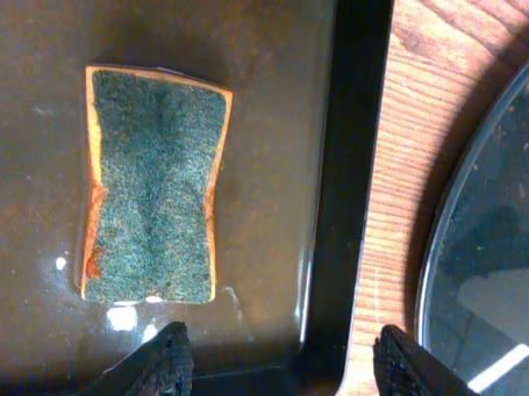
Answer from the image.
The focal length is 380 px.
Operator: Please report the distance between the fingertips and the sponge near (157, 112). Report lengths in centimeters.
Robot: 9.4 cm in a straight line.
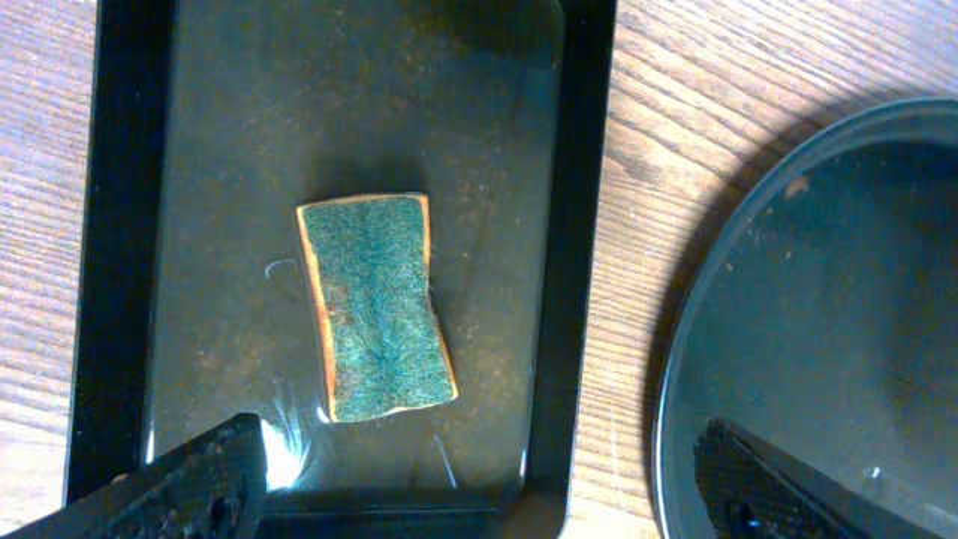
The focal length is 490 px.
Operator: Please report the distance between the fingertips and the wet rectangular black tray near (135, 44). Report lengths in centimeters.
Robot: 19.8 cm in a straight line.
